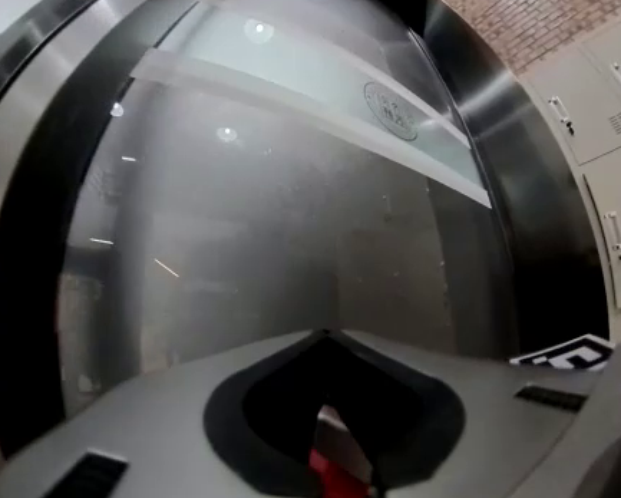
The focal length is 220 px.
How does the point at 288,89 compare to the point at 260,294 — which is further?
the point at 288,89

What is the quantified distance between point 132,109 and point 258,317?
7.44 inches

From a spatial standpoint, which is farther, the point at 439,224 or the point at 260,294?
the point at 439,224

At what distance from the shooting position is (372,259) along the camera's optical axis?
0.692 feet

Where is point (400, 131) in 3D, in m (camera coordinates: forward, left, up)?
(0.301, -0.146, 0.188)

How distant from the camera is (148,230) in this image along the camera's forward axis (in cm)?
12.2

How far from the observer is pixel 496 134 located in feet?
1.541

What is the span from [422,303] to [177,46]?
1.277 feet

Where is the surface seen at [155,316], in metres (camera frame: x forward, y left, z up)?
(0.117, 0.096, -0.044)

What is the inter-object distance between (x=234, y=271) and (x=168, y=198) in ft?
0.226

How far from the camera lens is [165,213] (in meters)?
0.129

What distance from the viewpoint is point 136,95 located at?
0.123 meters

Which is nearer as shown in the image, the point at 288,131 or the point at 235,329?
the point at 235,329

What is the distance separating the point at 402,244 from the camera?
23.8cm

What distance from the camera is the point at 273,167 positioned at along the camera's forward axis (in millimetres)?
176

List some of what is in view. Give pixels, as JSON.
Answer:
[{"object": "brick wall", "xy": [535, 0]}]

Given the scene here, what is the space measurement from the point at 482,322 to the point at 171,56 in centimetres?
56.3

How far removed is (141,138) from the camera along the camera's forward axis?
12.4 cm
